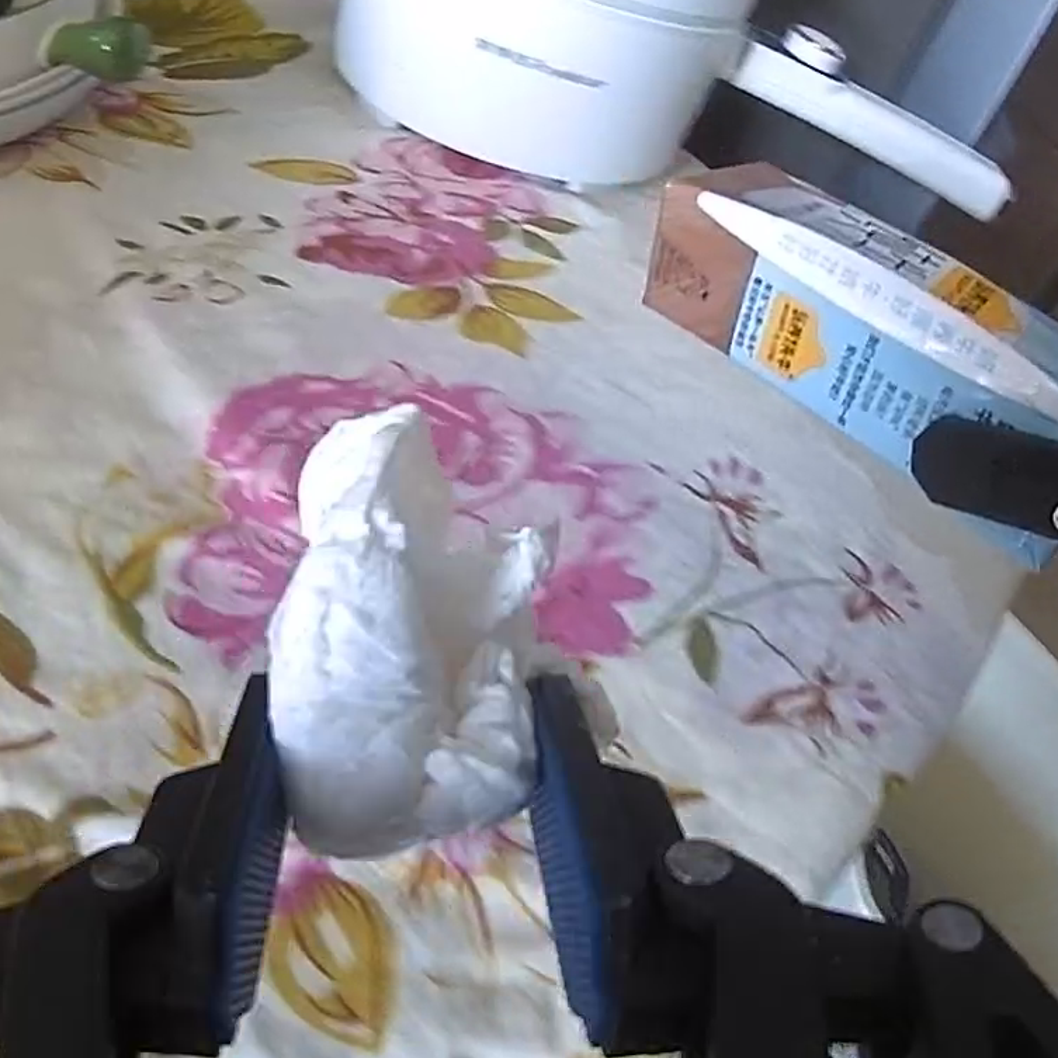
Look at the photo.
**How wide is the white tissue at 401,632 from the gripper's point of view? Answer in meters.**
0.036 meters

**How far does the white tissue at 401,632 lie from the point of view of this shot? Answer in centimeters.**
10.9 centimeters

